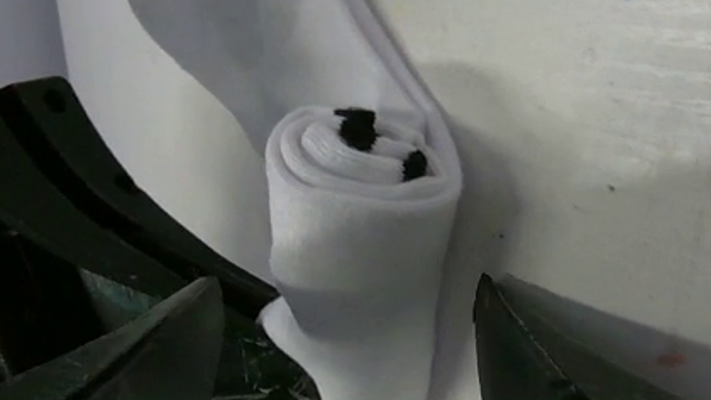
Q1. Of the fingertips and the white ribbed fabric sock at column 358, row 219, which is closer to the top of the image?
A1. the white ribbed fabric sock at column 358, row 219

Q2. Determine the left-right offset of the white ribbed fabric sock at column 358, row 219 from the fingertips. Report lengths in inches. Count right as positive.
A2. 0.1

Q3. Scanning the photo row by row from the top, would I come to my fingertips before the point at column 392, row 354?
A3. yes

